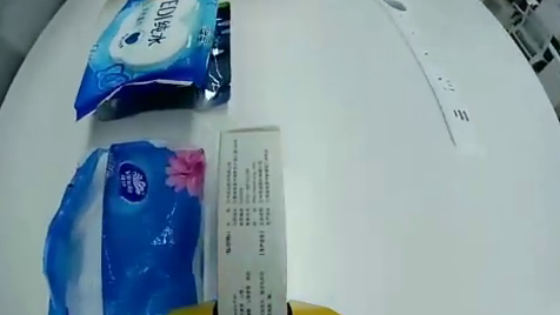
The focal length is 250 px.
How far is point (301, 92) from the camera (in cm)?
19.2
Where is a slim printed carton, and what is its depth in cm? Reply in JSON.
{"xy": [252, 257], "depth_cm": 9.2}
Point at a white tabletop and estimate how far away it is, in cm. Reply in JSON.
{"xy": [370, 153], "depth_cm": 17.8}
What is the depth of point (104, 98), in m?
0.145
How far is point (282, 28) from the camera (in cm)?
21.7
